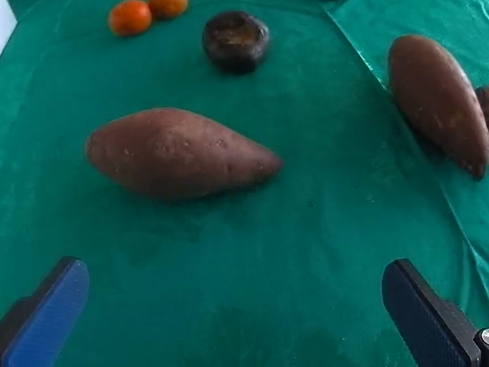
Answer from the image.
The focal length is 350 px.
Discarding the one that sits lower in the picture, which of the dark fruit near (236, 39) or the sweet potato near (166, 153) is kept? the dark fruit
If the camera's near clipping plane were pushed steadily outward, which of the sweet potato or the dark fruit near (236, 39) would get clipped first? the sweet potato
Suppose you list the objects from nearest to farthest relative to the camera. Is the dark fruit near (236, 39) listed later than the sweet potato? yes
